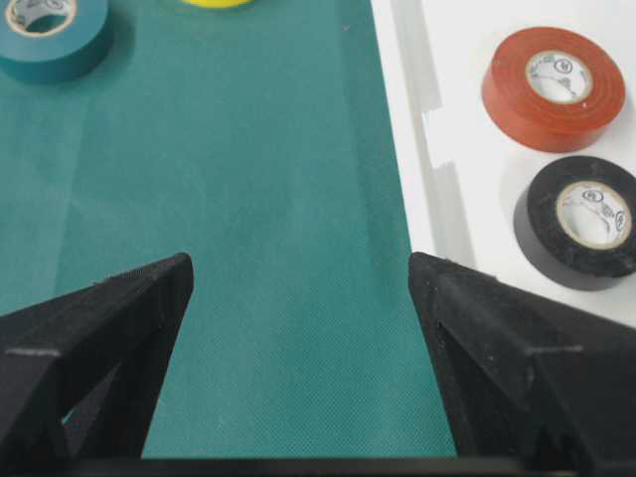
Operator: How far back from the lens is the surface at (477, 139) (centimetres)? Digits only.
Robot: 34.5
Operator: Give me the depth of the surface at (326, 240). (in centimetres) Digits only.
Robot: 31.4
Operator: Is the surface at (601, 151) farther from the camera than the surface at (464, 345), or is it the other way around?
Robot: surface at (601, 151)
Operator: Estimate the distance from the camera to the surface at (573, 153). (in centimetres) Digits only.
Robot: 34.5
